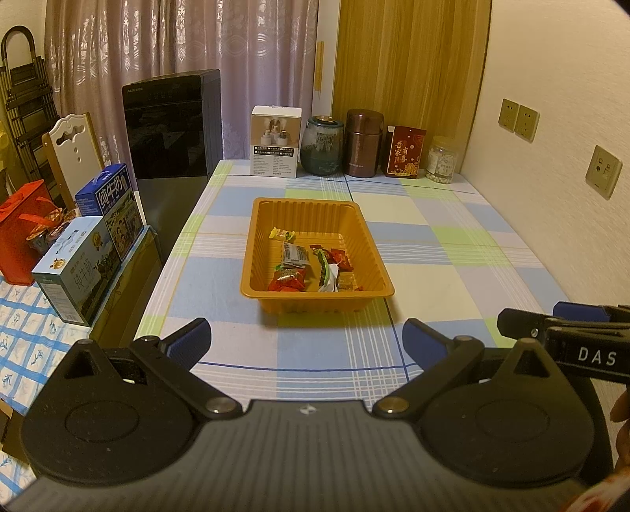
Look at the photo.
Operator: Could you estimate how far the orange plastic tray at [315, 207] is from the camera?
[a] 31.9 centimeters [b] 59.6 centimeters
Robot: [b] 59.6 centimeters
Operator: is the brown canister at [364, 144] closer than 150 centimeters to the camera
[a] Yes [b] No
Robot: [a] Yes
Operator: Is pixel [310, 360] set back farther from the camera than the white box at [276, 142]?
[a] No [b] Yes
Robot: [a] No
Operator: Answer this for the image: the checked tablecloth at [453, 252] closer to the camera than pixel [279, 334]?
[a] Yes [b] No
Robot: [b] No
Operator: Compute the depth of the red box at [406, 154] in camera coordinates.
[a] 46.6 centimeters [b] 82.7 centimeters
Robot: [b] 82.7 centimeters
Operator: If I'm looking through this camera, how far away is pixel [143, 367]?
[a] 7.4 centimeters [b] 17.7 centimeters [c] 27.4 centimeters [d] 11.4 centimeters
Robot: [a] 7.4 centimeters
